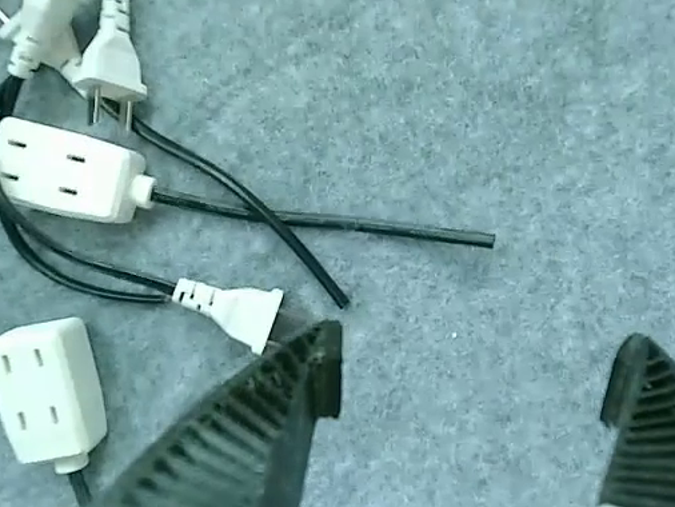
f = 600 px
(1) What is the distance between the spot at pixel 403,248 and the white socket @ 68,170, measured point to point? Measure in inches. Round it.
Solution: ~5 in
(2) What is the distance between the spot at pixel 26,135 and the spot at pixel 551,298, measured point to point? Measure in inches. Round it.
Solution: ~8 in
(3) What is the distance between the spot at pixel 320,24 and the spot at pixel 192,247, measured point to point? Measure in inches. Round it.
Solution: ~4 in
(4) What is the distance between the spot at pixel 407,56 and the spot at pixel 220,256, measured point to point? Measure in inches. Round it.
Solution: ~4 in
